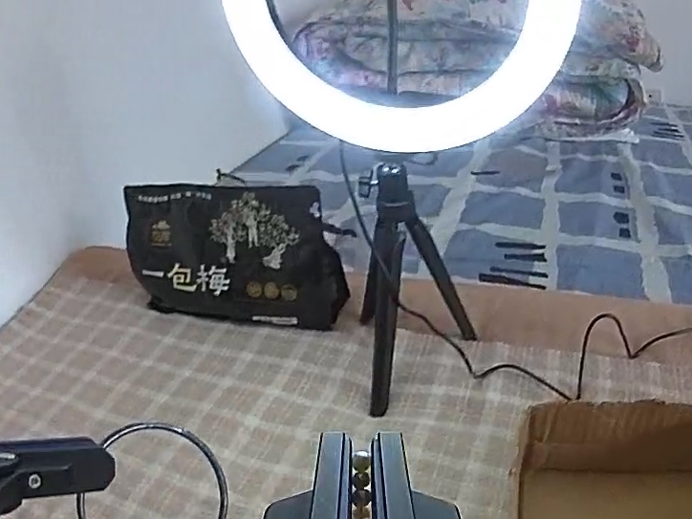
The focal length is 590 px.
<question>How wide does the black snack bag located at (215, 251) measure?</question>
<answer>Roughly 14.1 cm.</answer>
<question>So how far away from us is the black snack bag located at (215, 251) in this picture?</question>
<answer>It's about 59.5 cm away.</answer>
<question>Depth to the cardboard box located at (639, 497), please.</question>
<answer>37.5 cm.</answer>
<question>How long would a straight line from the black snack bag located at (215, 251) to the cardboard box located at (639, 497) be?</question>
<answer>About 45.7 cm apart.</answer>
